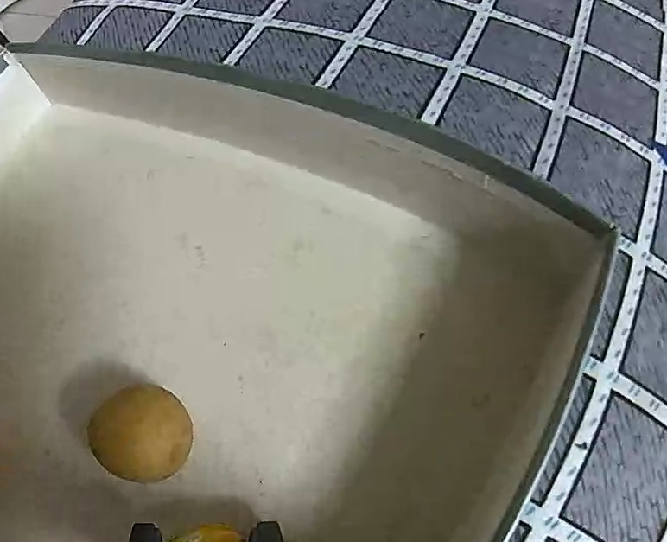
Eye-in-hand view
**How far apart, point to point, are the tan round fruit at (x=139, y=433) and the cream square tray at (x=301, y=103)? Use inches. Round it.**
About 4 inches.

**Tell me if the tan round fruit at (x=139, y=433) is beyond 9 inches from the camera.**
No.

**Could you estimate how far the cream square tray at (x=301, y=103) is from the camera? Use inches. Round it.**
About 5 inches.

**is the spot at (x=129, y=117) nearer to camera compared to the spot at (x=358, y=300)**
No.

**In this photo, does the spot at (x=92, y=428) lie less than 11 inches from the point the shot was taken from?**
Yes.

